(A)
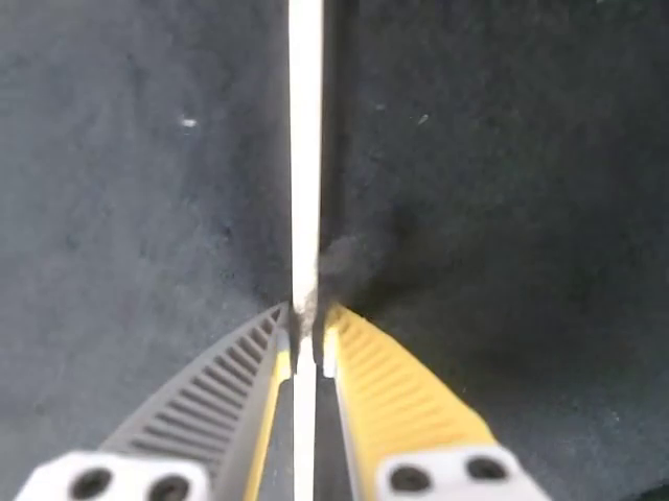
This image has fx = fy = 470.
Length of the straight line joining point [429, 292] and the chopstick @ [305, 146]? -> Taking depth into account, point [429, 292] and the chopstick @ [305, 146] are 0.054m apart.
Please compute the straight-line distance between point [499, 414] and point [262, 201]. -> Between point [499, 414] and point [262, 201], the distance is 0.106m.
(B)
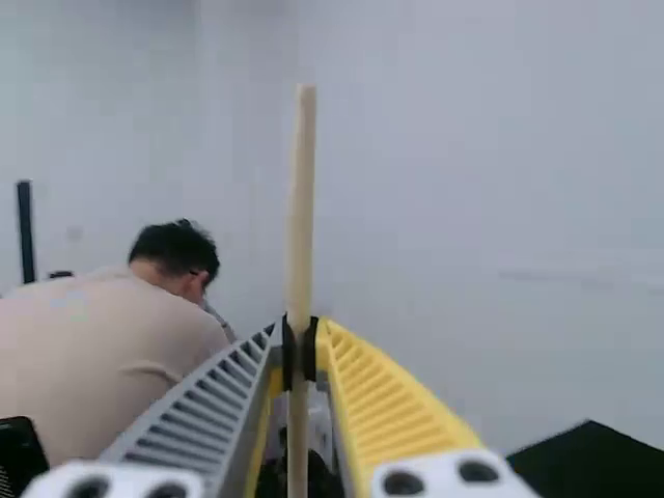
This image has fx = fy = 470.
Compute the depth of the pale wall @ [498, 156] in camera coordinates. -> The distance from the camera to the pale wall @ [498, 156] is 0.822m.
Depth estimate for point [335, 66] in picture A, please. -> From where the picture was taken, point [335, 66] in picture A is about 0.101m away.
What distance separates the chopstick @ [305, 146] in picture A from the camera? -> The chopstick @ [305, 146] in picture A has a depth from the camera of 0.110m.
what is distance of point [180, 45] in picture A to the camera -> Looking through the camera, point [180, 45] in picture A is about 0.100m away.
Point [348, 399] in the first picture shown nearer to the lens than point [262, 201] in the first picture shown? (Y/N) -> Y
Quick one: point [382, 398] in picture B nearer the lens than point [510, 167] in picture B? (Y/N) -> Y
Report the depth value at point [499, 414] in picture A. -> Point [499, 414] in picture A sits 0.157m from the camera.
